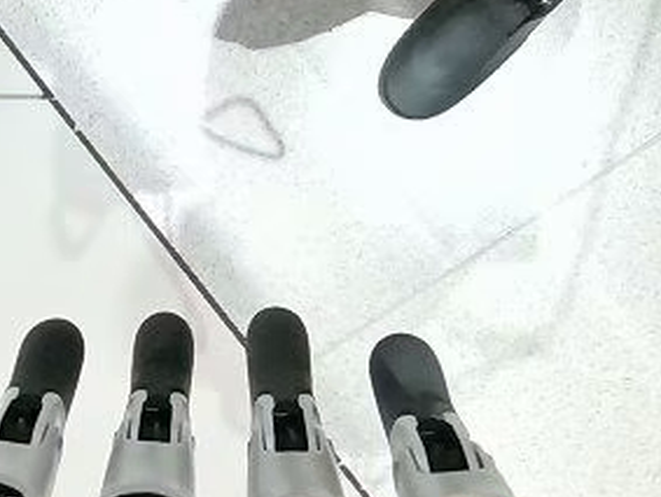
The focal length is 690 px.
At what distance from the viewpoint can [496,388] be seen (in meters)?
0.605

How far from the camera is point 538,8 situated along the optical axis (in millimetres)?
519

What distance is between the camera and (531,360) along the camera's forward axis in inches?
23.73

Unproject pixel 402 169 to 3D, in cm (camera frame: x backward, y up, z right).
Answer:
(-57.6, 5.9, 5.2)

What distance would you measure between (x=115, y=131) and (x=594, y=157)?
1.184 feet

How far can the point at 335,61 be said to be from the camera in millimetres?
562

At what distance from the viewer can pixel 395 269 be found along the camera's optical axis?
0.587 metres

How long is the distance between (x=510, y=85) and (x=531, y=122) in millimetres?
32

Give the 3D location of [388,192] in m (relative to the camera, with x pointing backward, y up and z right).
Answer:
(-0.578, 0.042, 0.042)

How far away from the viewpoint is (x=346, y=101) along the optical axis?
56.6cm

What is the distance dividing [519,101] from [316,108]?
145 millimetres

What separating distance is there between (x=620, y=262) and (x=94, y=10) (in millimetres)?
446

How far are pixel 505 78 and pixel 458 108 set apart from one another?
0.119ft

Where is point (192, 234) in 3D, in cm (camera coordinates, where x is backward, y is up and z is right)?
(-57.3, 1.3, -11.3)

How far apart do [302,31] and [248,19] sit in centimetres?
4.1

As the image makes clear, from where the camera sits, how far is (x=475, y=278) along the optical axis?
0.592 m

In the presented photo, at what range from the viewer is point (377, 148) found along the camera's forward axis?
57.3 centimetres

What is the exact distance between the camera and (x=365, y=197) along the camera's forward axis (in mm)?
578
